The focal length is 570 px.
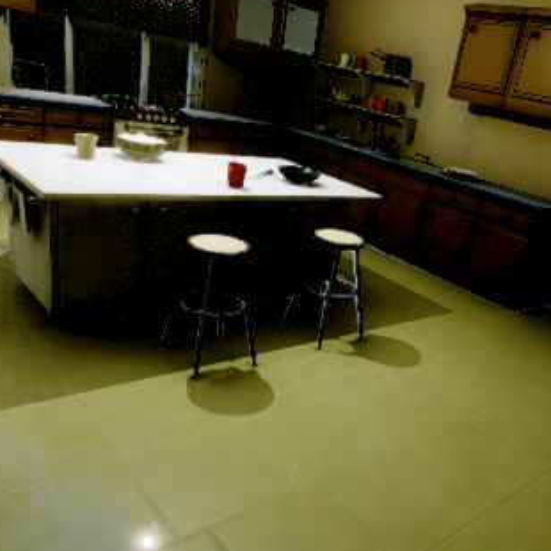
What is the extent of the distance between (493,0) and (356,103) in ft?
6.06

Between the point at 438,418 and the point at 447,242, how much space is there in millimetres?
2453

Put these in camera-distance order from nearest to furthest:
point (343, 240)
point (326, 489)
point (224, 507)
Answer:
point (224, 507)
point (326, 489)
point (343, 240)

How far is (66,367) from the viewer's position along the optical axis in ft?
9.31

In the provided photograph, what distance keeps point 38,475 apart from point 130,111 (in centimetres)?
416

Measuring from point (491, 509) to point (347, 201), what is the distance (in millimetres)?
2350

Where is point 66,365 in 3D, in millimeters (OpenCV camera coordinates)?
(-962, 443, 2852)

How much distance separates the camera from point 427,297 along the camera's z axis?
4.44 metres

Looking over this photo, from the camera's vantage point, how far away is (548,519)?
2.10 meters

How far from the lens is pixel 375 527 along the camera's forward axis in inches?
78.4

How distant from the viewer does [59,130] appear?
212 inches

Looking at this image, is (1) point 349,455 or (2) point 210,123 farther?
(2) point 210,123

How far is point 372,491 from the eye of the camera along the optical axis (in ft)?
7.14

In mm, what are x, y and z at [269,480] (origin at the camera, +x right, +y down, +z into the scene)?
(-11, 808, 2187)

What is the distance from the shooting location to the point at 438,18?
547cm

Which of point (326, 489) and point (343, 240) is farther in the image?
point (343, 240)

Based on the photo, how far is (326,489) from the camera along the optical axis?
2164 millimetres

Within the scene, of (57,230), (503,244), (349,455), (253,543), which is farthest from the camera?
(503,244)

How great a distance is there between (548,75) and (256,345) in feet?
10.1

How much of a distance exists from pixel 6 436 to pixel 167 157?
7.06ft

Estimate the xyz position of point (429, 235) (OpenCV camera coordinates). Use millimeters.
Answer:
(1414, -346, 5021)

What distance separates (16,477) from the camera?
6.88ft
